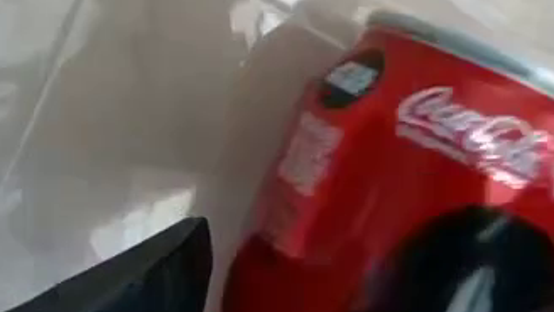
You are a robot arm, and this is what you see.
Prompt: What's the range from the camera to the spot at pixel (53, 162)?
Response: about 13.5 centimetres

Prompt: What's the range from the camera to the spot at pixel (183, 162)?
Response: about 13.9 centimetres

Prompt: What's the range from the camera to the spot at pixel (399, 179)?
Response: about 8.1 centimetres

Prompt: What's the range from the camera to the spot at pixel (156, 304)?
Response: about 8.7 centimetres

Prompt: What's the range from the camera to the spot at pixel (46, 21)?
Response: about 12.6 centimetres

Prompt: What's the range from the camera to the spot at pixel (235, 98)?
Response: about 13.7 centimetres

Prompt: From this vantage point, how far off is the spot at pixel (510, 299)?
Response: about 7.8 centimetres

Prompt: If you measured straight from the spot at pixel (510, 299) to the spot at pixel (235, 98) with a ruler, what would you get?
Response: about 8.2 centimetres

